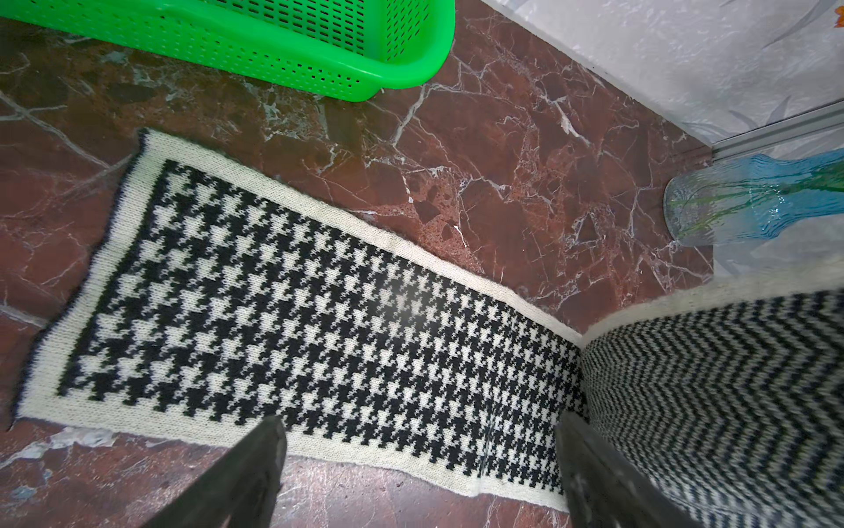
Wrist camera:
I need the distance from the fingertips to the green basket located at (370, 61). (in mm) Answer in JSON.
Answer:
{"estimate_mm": 209}
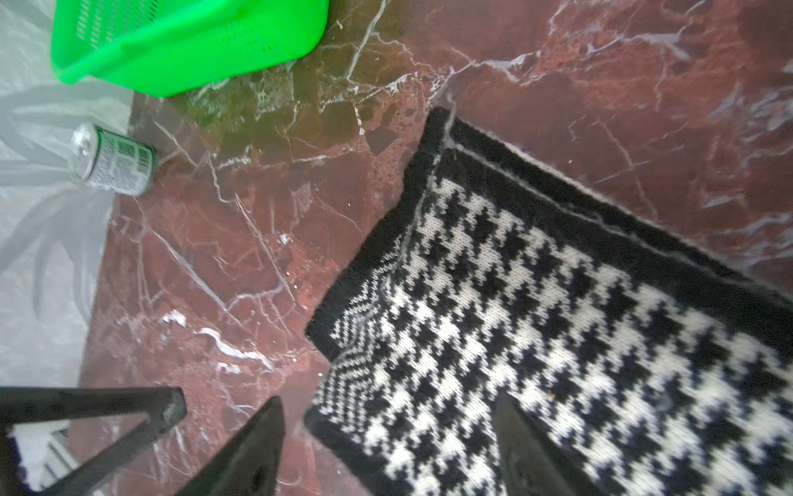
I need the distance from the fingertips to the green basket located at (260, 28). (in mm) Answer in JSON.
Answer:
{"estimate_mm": 287}
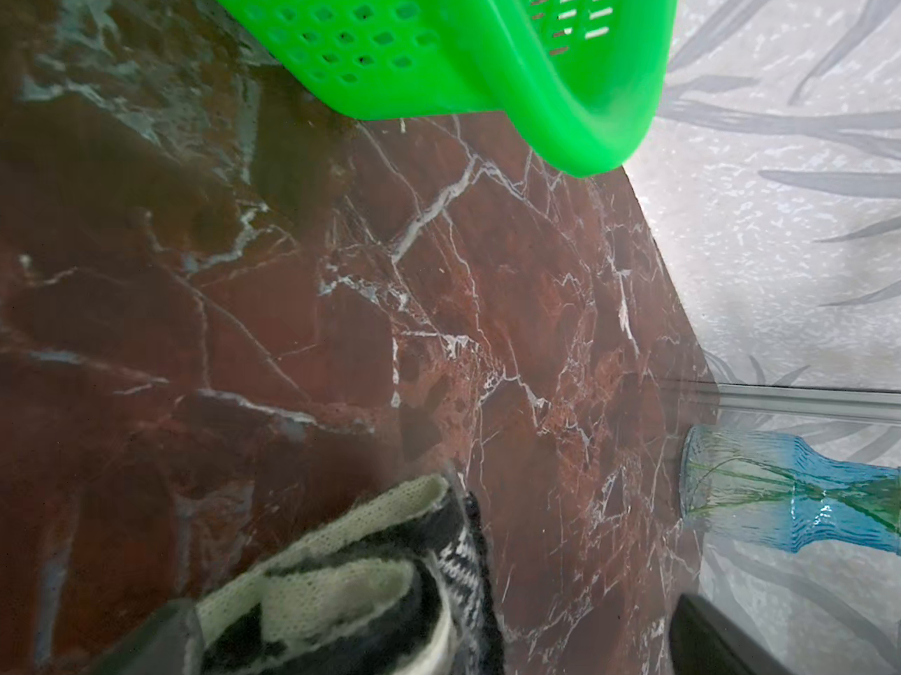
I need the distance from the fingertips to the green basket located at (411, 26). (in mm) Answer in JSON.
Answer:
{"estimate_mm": 123}
